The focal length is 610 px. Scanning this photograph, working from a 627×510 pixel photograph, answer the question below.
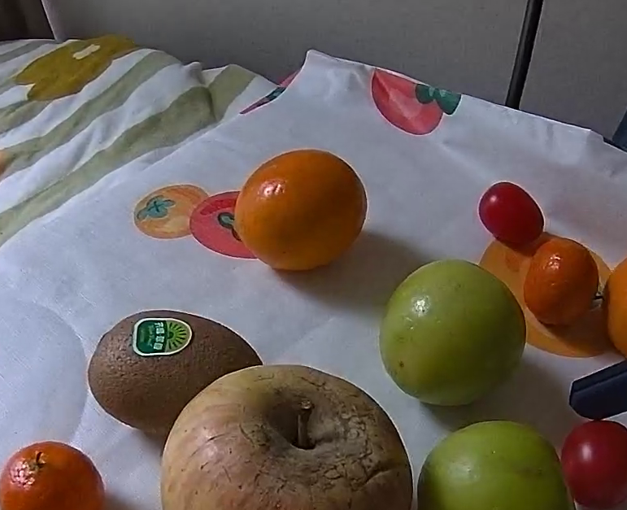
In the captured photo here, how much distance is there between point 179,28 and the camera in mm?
1136

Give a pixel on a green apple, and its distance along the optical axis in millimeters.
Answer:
(495, 488), 155 millimeters

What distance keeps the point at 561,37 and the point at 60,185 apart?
67.1cm

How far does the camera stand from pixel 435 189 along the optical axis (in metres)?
0.351

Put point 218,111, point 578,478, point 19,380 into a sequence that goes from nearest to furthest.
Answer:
point 578,478 < point 19,380 < point 218,111

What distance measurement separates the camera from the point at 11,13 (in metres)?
1.284

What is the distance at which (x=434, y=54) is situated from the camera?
0.867 metres

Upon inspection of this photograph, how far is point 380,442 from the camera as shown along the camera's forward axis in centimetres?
15.9

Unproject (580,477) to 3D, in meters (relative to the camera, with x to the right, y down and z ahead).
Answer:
(0.098, 0.073, 0.192)

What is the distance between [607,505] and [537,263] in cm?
11.2

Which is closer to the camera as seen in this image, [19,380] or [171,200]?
[19,380]

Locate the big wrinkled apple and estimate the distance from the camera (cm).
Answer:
(285, 478), 14.1 cm

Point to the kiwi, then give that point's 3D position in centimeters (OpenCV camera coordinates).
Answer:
(171,370), at (-4.8, 3.9, 20.1)

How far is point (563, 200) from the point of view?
1.053ft

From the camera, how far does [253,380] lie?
0.170m

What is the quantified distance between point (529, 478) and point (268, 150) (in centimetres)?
27.1

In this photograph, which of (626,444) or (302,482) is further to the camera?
(626,444)

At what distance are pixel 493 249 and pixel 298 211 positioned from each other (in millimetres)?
111

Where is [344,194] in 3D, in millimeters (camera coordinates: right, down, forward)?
(14, -28, 277)

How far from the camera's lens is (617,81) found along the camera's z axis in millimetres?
725

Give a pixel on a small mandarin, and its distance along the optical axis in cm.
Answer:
(50, 492), 17.1 cm
